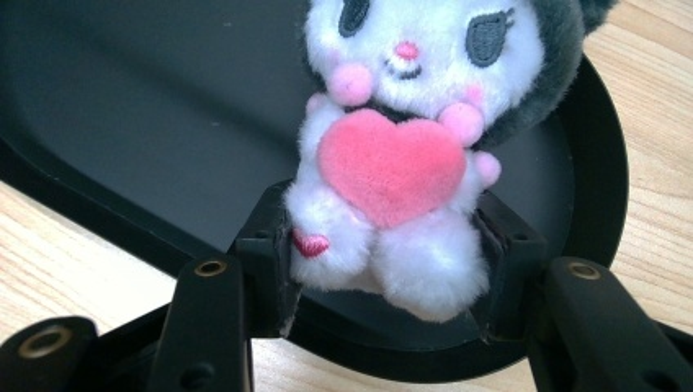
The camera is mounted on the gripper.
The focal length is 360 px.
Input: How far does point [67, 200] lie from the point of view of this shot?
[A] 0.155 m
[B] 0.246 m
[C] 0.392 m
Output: A
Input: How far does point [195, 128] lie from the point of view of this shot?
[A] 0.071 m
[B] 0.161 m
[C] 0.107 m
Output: B
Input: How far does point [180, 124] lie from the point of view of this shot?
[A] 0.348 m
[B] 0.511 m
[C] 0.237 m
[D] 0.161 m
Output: D
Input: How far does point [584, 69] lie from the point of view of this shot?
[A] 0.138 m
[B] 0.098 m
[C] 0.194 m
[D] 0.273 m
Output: A
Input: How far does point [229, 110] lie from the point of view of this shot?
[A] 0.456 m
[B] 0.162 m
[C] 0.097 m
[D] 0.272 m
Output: B
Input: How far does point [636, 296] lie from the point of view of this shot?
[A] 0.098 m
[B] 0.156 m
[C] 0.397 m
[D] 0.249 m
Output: B
